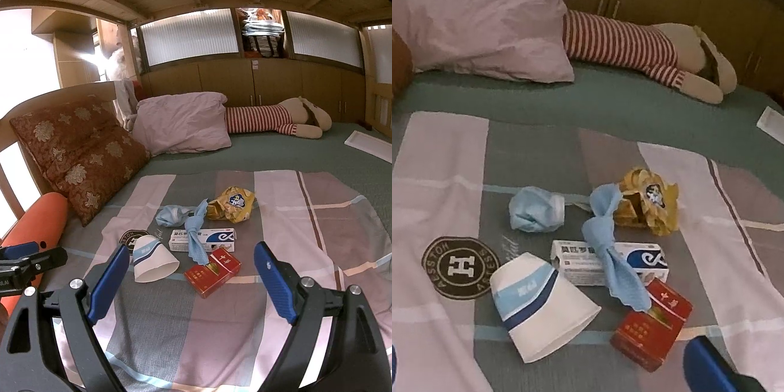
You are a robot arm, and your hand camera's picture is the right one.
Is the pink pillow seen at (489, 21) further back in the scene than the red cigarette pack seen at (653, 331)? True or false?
true
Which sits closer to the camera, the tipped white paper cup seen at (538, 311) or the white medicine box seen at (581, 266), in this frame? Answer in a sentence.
The tipped white paper cup is nearer the lens.
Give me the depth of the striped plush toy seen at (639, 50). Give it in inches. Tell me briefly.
Looks like 40.7 inches.
